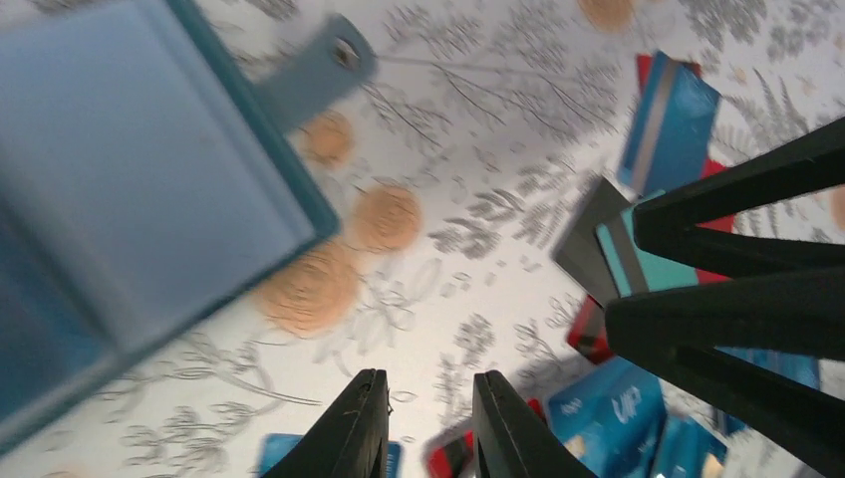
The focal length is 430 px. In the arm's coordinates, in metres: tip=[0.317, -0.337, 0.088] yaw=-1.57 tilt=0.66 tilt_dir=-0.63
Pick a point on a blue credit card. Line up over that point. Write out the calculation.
Blue credit card: pixel (280, 440)
Where the gripper would land: (349, 342)
Offset right in the picture ≈ -0.025 m
Offset up in the picture ≈ -0.033 m
Picture right, in the arm's axes = (cos(yaw), sin(yaw)) = (cos(-1.57), sin(-1.57)) = (0.001, -1.000)
Picture up, in the arm's axes = (-sin(yaw), cos(yaw)) = (1.000, 0.001)
Move = offset right × picture right + offset up × picture up = -0.025 × (0.001, -1.000) + (-0.033) × (1.000, 0.001) = (-0.033, 0.025) m
Target = tip + move = (0.317, -0.337) + (-0.033, 0.025) = (0.284, -0.312) m
Distance to move = √((-0.033)² + 0.025²) = 0.041 m
Lined up already (within 0.02 m)? 0.041 ≥ 0.02, so no
